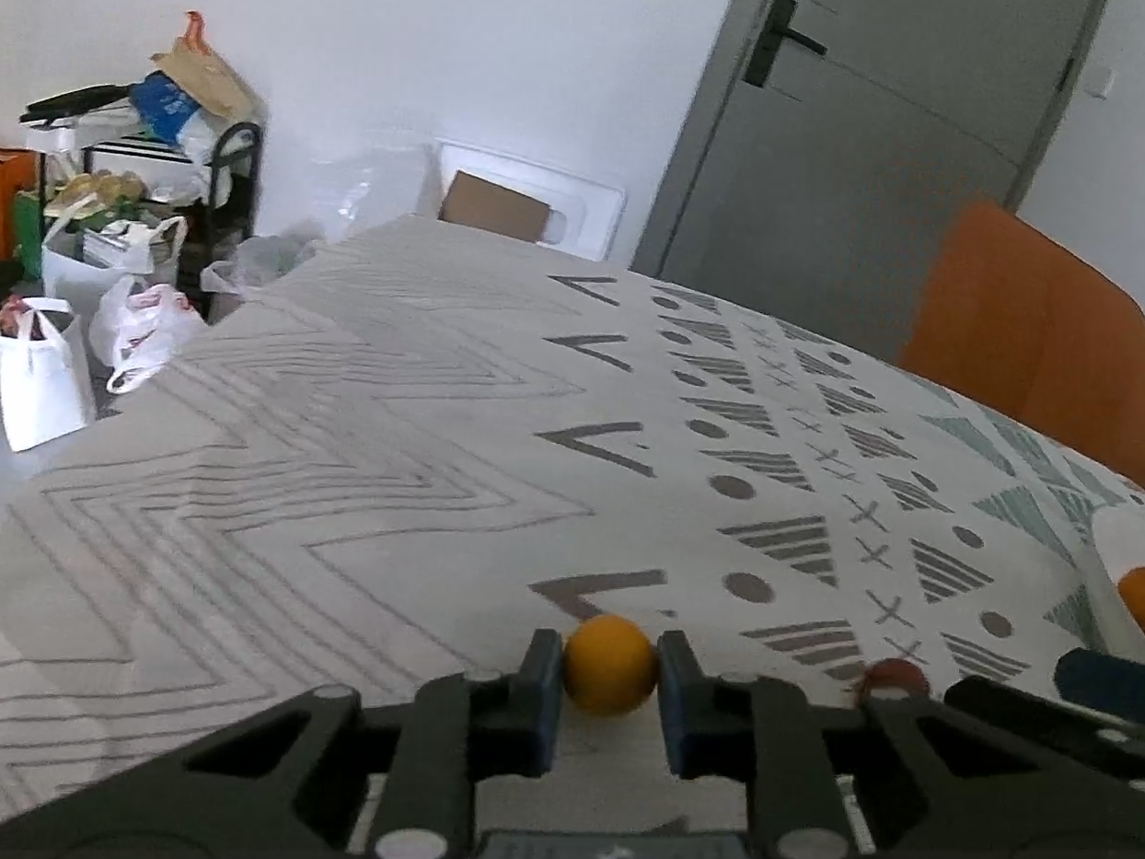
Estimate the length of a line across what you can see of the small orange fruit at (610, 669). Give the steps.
True size ~ 2.2 cm
Opposite edges: (610, 614), (610, 717)
Apparent size = 717 - 614 = 103 px
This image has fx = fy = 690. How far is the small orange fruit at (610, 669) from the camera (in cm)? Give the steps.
Distance from the camera = focal length * true size / apparent size = 690 * 2.2 / 103 = 14.7 cm
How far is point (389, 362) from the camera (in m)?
0.264
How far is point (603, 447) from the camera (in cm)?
26.2
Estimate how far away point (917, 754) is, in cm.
7.6
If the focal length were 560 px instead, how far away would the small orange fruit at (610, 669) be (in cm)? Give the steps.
Distance from the camera = focal length * true size / apparent size = 560 * 2.2 / 103 = 12.0 cm
